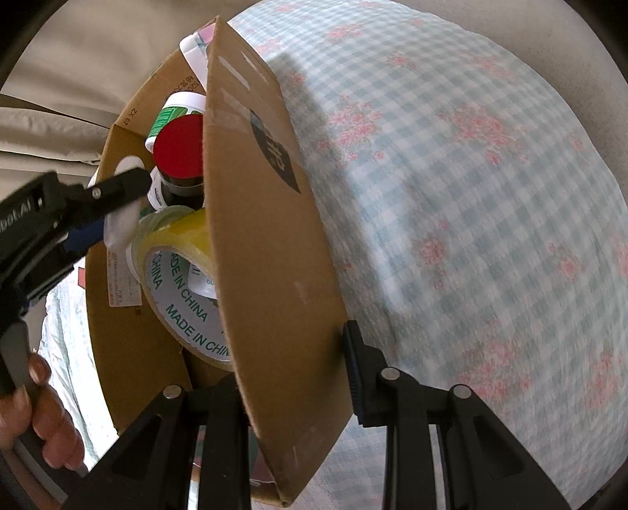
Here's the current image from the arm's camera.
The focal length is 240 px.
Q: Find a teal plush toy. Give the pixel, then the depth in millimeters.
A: No teal plush toy in this image.
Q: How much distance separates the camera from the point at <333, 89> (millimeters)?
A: 313
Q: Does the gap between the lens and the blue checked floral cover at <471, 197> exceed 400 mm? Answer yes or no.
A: No.
